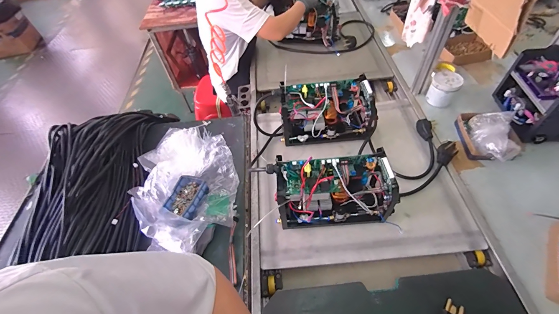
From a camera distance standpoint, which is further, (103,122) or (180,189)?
(103,122)

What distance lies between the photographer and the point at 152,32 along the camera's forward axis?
5.638ft

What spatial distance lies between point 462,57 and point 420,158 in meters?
0.590

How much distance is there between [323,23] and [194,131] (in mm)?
824

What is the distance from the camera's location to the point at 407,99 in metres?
1.063

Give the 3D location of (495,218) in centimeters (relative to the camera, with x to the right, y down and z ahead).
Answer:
(61.6, 17.6, 76.9)

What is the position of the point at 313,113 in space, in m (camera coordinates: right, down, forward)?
(0.111, -0.139, 0.869)

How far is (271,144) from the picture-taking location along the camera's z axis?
970 mm

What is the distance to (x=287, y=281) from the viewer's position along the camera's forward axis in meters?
0.747

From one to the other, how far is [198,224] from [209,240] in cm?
5.9

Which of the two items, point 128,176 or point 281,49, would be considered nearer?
point 128,176

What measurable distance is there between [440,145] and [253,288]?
28.69 inches

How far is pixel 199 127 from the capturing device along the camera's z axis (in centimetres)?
104.7

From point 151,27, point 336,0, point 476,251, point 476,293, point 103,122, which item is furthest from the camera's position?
point 151,27

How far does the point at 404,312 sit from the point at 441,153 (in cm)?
50.1

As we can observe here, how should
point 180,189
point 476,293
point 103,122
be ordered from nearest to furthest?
point 476,293 → point 180,189 → point 103,122

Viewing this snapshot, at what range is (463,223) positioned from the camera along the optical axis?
73.5 centimetres

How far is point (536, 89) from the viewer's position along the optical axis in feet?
2.784

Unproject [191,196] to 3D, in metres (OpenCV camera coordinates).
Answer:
(-0.273, 0.124, 0.840)

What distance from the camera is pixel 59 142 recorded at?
3.320 feet

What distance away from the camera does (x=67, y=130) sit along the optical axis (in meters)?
1.048

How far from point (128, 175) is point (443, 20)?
3.705 ft

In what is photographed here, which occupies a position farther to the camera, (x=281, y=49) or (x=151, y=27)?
(x=151, y=27)
